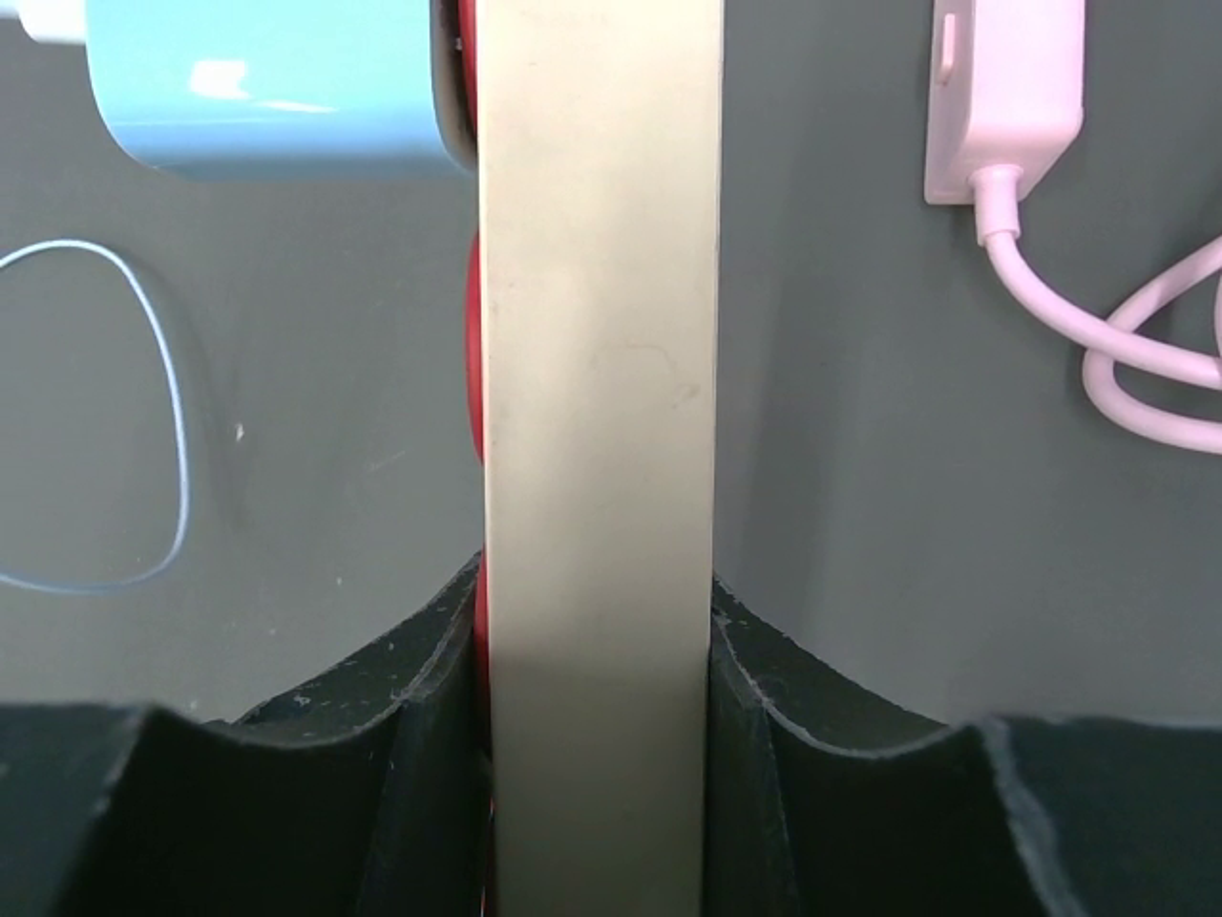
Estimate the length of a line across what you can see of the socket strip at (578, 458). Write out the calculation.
Real size ≈ 2.8 cm
Edges: (484, 458), (713, 458)
Size in pixels = 713 − 484 = 229 px
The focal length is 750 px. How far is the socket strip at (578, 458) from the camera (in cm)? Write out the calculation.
Distance from the camera = focal length × real size / size in pixels = 750 × 2.8 / 229 = 9.2 cm
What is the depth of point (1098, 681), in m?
0.196
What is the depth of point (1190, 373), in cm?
17.8
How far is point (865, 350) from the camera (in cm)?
22.7
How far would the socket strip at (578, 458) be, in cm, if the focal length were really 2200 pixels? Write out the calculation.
Distance from the camera = focal length × real size / size in pixels = 2200 × 2.8 / 229 = 26.9 cm
